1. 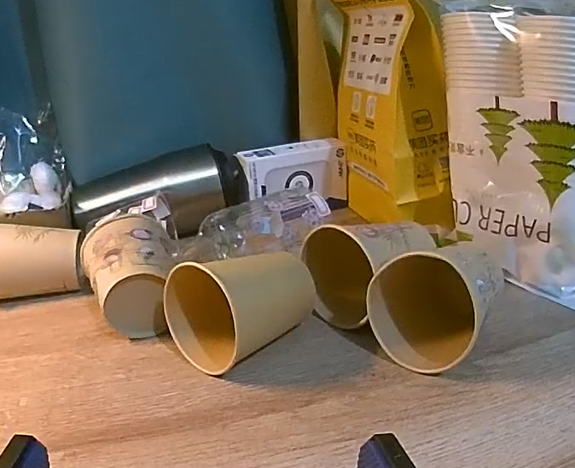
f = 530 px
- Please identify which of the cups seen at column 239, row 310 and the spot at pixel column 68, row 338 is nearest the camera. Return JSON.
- {"value": "cups seen at column 239, row 310"}
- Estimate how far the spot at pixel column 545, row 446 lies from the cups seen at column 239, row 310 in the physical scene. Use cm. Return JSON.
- {"value_cm": 18.9}
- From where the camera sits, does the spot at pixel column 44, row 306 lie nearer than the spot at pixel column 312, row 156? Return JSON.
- {"value": true}
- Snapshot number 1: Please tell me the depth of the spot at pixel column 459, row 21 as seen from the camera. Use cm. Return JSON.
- {"value_cm": 39.5}
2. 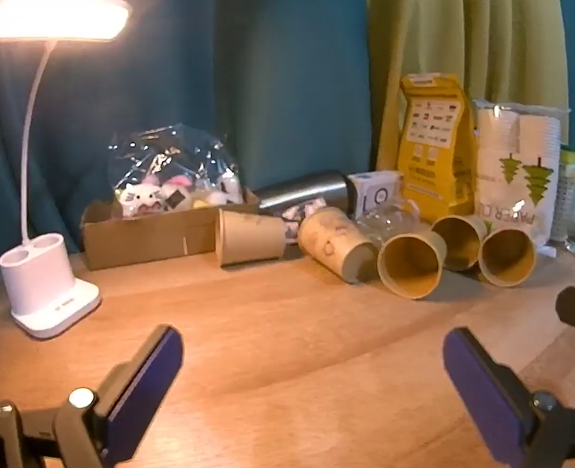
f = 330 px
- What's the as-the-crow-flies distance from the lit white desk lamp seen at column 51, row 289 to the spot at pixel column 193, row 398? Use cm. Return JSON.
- {"value_cm": 21.8}
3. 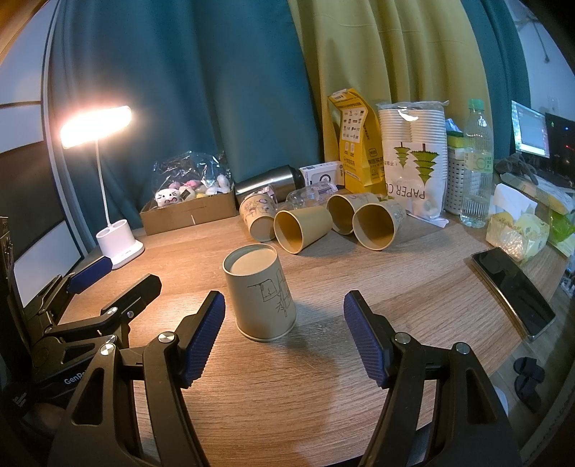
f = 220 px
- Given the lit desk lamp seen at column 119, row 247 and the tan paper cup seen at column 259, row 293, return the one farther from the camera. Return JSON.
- {"value": "lit desk lamp"}
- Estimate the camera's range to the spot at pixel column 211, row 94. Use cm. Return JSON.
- {"value_cm": 48.9}
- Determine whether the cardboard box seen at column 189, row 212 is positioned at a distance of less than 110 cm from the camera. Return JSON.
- {"value": true}
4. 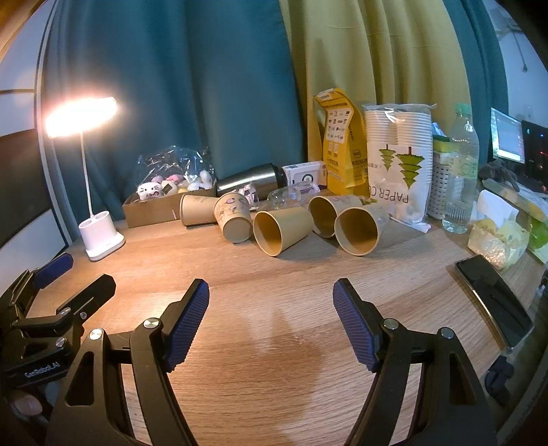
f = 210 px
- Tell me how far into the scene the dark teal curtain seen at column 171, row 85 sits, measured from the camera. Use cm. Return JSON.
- {"value_cm": 44.8}
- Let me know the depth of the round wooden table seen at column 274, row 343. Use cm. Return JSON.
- {"value_cm": 19.2}
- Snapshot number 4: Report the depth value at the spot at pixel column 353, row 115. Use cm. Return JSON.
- {"value_cm": 38.9}
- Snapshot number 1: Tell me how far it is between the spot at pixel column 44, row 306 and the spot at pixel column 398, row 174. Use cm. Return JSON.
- {"value_cm": 33.8}
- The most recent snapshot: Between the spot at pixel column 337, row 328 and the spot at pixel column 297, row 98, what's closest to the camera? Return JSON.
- {"value": "spot at pixel column 337, row 328"}
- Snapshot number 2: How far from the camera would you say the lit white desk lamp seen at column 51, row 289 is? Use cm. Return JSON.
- {"value_cm": 29.4}
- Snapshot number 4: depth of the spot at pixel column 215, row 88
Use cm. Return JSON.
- {"value_cm": 43.6}
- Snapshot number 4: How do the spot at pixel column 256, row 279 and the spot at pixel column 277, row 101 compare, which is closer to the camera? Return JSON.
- {"value": "spot at pixel column 256, row 279"}
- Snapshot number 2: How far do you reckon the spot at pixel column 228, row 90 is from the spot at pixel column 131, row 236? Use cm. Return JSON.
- {"value_cm": 28.7}
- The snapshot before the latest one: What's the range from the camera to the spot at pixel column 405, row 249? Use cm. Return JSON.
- {"value_cm": 31.7}
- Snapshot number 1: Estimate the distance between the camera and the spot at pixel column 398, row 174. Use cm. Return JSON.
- {"value_cm": 47.7}
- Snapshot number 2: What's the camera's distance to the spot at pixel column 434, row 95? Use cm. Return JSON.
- {"value_cm": 49.7}
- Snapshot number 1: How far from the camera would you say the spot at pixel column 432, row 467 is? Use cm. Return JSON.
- {"value_cm": 23.7}
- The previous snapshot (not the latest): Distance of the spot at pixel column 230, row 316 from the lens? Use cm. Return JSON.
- {"value_cm": 25.8}
